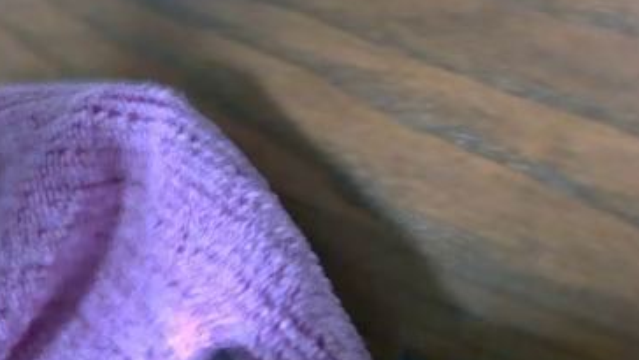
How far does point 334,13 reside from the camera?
133mm

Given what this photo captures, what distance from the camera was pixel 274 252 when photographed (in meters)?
0.109

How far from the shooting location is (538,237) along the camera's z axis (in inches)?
4.09

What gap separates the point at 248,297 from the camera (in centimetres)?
10.9

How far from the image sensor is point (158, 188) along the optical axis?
12.0 centimetres

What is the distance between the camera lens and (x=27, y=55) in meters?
0.171

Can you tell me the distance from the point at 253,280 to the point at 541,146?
0.197 feet

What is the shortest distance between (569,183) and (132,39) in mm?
117

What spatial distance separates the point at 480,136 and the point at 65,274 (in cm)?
9.5

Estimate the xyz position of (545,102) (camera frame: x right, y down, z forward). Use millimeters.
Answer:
(43, -15, 110)

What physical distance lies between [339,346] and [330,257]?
0.072 ft

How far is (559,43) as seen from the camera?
0.367 ft

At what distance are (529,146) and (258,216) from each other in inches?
2.11

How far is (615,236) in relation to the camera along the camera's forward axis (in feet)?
0.325

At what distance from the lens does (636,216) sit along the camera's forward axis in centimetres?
9.9

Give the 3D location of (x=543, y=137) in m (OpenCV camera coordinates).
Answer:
(0.042, -0.008, 0.108)

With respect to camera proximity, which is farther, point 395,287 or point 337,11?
point 337,11

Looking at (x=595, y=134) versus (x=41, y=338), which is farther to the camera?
(x=41, y=338)

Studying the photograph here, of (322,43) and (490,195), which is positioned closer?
(490,195)

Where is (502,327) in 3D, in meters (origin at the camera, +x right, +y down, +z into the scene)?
(0.033, 0.026, 0.102)

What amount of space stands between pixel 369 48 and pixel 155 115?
49 mm
